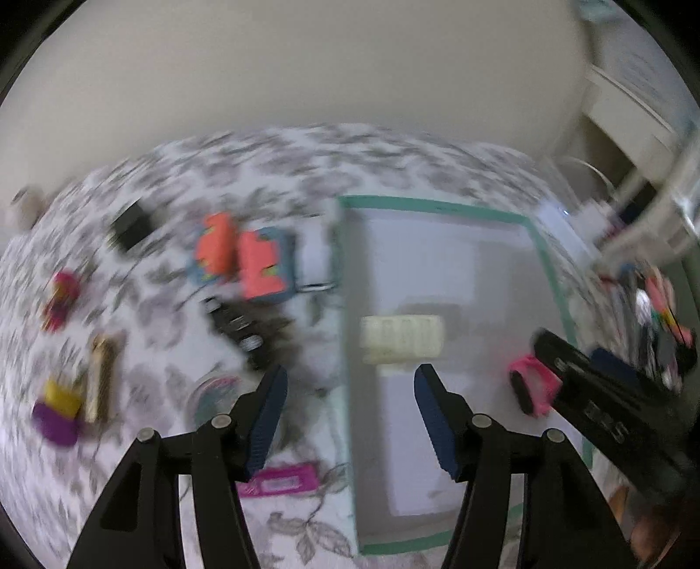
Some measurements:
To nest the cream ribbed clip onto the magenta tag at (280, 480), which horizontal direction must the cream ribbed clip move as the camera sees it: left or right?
left
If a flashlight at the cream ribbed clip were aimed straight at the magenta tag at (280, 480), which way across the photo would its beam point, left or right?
left
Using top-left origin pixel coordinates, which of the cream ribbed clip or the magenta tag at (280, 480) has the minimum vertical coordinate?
the cream ribbed clip
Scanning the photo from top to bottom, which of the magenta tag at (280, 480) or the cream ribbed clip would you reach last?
the magenta tag
